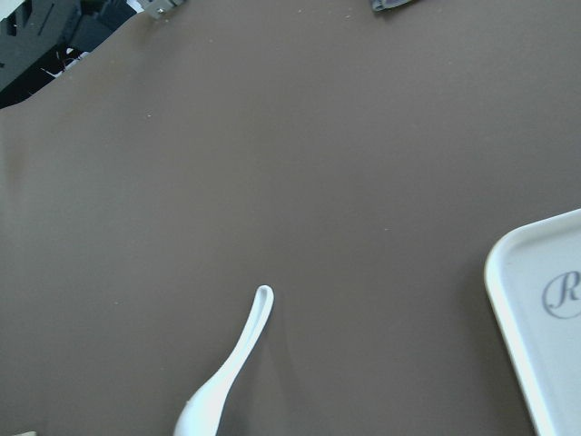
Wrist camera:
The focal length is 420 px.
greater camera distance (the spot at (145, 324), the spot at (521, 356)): the spot at (145, 324)
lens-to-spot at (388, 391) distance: 30.8 centimeters
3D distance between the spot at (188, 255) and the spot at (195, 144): 12.0 centimeters
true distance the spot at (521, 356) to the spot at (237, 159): 29.2 centimeters
